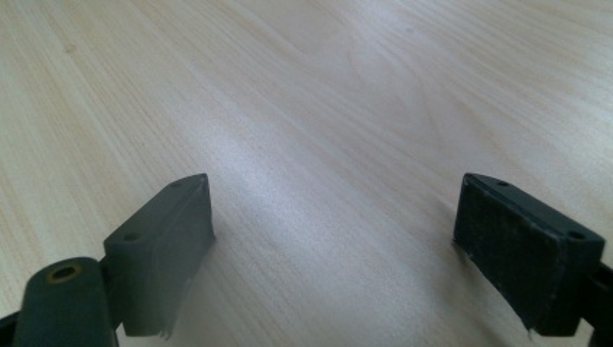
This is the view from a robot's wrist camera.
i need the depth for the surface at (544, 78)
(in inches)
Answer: 5.3
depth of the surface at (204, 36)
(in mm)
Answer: 151
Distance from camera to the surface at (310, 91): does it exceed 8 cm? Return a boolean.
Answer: True
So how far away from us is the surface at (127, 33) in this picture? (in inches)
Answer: 6.0
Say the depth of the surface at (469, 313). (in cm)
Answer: 9.1
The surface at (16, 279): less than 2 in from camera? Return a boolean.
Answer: False
